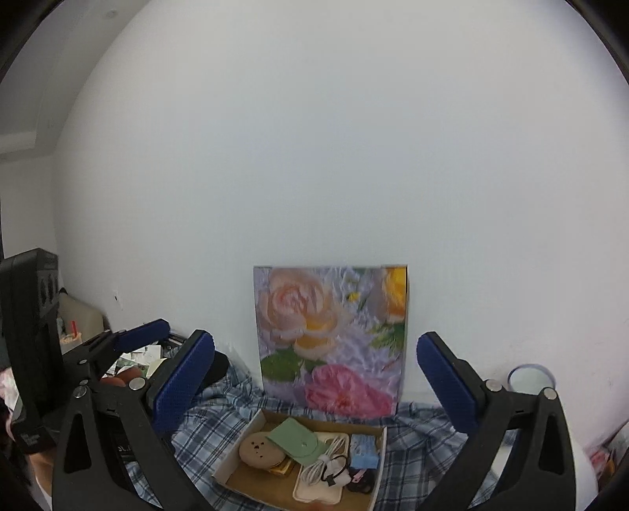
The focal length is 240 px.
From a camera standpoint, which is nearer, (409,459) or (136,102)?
(409,459)

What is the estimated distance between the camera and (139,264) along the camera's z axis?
0.675 m

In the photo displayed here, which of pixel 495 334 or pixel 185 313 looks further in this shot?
pixel 185 313

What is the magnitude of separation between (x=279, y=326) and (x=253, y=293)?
97mm

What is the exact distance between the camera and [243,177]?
45.9 centimetres

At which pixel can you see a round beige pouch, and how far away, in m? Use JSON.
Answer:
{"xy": [258, 456], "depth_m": 0.289}

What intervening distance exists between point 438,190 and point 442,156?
6.0 centimetres

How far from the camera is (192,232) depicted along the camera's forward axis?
1.781 ft

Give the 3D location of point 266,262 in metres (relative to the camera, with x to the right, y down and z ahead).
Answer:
(-0.095, 0.000, 0.479)

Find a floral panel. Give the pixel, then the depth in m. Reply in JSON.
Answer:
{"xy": [332, 338], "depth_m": 0.411}

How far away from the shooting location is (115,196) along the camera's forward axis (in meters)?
0.677

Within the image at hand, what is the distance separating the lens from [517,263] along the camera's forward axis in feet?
1.023

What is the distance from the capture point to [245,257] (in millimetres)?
495

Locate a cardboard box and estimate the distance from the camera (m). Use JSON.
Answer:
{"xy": [252, 427], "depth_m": 0.357}

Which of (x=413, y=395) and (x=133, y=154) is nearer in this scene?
(x=413, y=395)

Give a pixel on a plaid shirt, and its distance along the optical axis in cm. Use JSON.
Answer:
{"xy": [220, 397], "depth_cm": 46.4}

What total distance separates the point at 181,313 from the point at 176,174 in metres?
0.394

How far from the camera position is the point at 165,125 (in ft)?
1.685

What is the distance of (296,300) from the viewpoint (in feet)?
1.443

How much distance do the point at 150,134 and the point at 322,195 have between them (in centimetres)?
60.4

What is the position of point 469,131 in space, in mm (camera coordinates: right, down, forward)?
(260, -218, 297)
